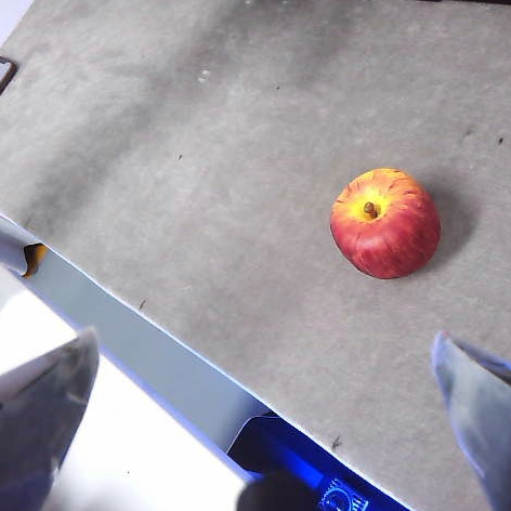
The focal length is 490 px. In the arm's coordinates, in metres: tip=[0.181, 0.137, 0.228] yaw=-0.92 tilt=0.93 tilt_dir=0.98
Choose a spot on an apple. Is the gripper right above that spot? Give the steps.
Apple: pixel (384, 218)
Going straight down, the gripper lands at: (402, 444)
Gap right in the image ≈ 0.016 m, after correcting for the viewing angle (in raw pixels, the point is left of the landing spot)
Gap up in the image ≈ 0.126 m
Image right, in the arm's axes = (cos(yaw), sin(yaw)) = (cos(-0.92), sin(-0.92)) = (0.606, -0.796)
Image up, in the arm's axes = (-sin(yaw), cos(yaw)) = (0.796, 0.606)
Move = gap right × image right + gap up × image up = 0.016 × (0.606, -0.796) + 0.126 × (0.796, 0.606) = (0.110, 0.064) m
Goal = tip + move = (0.181, 0.137) + (0.110, 0.064) = (0.291, 0.201) m
Distance to move = √(0.110² + 0.064²) = 0.127 m
Lined up (within 0.02 m)? 0.127 ≥ 0.02, so no
